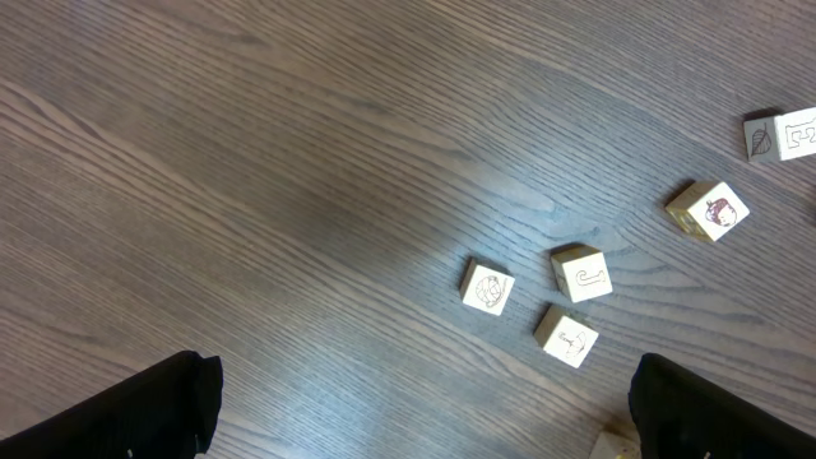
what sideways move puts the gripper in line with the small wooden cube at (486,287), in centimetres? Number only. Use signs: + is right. 5.4
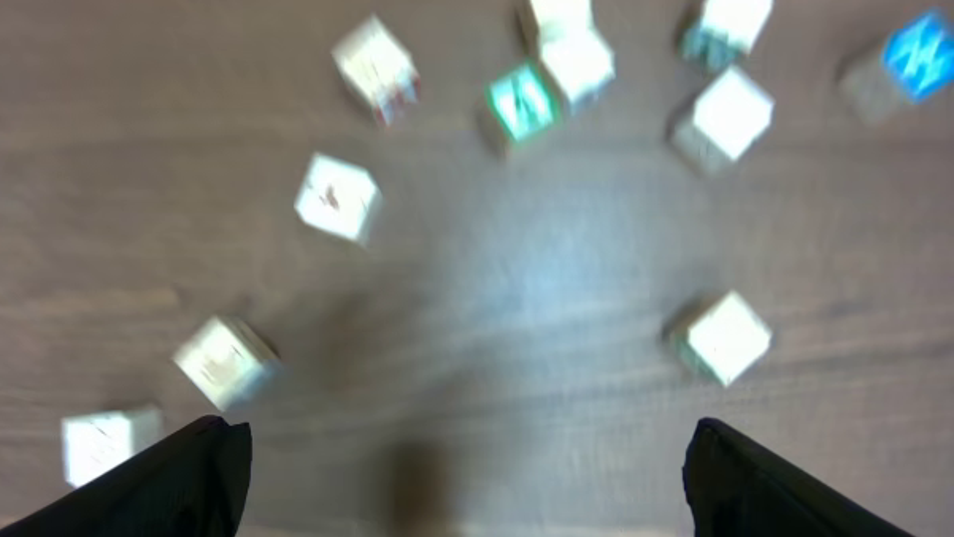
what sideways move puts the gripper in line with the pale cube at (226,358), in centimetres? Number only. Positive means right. -10.6
